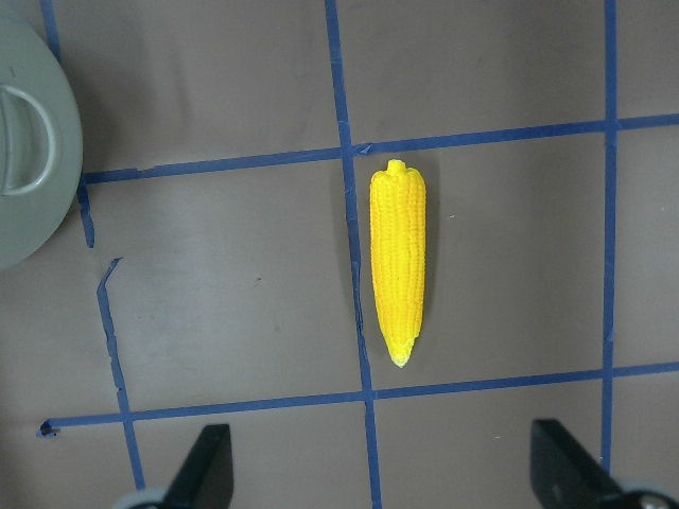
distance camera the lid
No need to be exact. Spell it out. thirty-four centimetres
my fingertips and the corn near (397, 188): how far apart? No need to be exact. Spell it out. twenty-seven centimetres
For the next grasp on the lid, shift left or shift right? left
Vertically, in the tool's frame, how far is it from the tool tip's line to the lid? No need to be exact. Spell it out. twelve centimetres up
